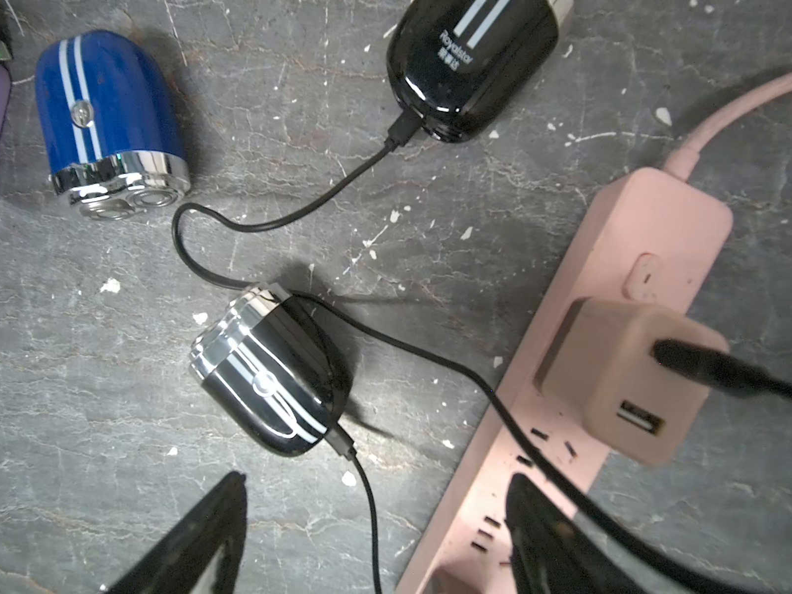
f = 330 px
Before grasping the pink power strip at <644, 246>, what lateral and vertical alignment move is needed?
106 millimeters to the right and 45 millimeters up
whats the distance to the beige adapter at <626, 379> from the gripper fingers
75 millimeters
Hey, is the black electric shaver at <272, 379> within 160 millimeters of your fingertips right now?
yes
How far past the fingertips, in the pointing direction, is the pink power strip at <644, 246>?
68 millimeters
